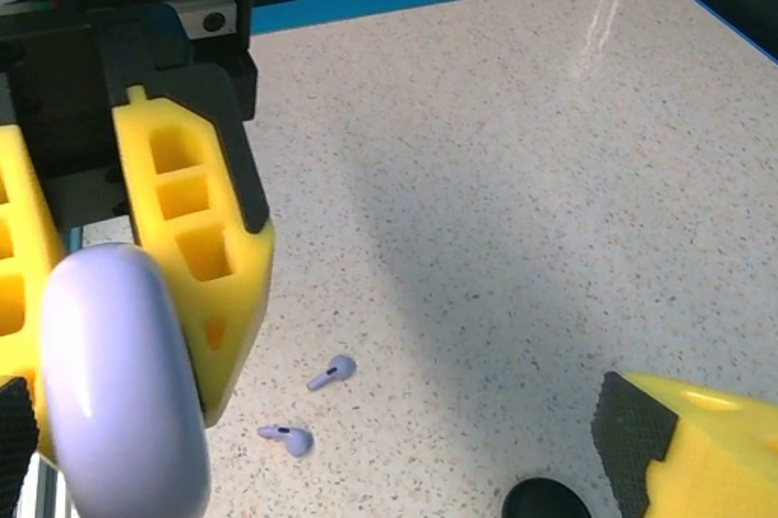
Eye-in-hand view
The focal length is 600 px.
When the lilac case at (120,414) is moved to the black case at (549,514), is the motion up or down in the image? down
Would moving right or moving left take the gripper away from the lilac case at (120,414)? right
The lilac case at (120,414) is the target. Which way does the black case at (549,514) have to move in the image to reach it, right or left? left
